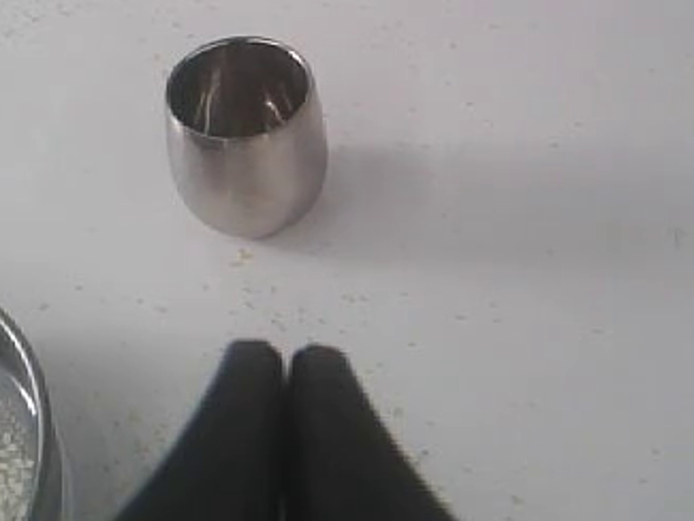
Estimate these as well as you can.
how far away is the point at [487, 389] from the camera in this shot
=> 17.7 inches
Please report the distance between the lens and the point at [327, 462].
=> 3.6 inches
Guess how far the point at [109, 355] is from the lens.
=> 18.4 inches
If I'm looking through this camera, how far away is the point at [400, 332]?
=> 18.4 inches
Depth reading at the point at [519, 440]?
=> 17.1 inches
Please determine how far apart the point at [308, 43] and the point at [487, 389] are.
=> 9.4 inches
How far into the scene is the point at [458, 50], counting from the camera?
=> 22.8 inches
